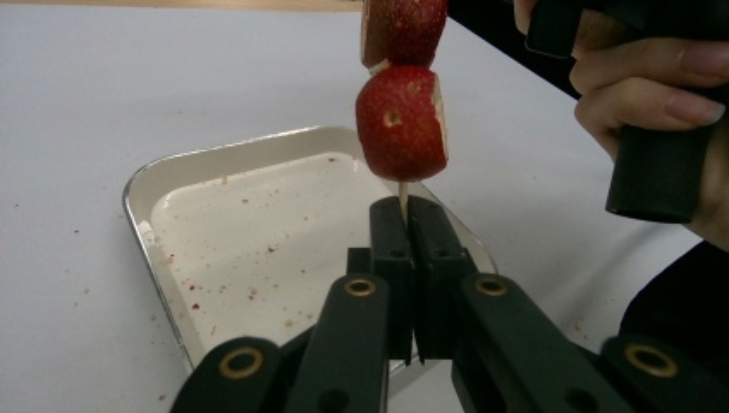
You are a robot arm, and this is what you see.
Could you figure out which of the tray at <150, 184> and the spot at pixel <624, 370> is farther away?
tray at <150, 184>
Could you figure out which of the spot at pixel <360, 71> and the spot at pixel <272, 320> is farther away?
spot at pixel <360, 71>
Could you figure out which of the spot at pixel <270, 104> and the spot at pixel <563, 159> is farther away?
spot at pixel <563, 159>
